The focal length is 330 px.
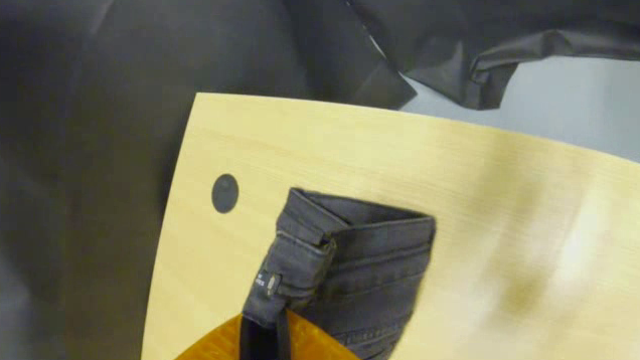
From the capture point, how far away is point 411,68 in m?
0.869

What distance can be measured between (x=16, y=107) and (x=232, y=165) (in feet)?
1.006

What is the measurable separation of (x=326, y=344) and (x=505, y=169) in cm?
20.8

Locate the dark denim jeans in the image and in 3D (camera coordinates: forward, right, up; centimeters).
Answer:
(365, 270), at (19.2, 3.0, -6.2)

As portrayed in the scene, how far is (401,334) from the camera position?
25.8 centimetres

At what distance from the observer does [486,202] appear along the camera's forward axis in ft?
0.789

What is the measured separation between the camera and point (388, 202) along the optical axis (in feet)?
0.960

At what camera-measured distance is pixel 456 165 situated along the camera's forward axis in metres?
0.258

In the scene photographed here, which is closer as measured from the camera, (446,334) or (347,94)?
(446,334)

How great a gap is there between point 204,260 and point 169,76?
325mm

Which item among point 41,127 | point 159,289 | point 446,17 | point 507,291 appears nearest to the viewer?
point 507,291

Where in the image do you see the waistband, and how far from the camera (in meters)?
(291, 276), 0.146 meters

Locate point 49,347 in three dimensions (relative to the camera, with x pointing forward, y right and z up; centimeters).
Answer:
(30.7, -40.8, -30.9)

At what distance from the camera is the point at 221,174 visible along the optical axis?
0.435m

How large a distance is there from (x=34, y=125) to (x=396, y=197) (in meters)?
0.426

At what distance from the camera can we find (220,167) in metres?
0.438

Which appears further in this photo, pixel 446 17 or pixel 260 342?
pixel 446 17

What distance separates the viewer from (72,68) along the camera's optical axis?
0.306 m

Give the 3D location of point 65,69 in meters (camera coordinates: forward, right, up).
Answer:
(0.298, -0.318, 0.167)
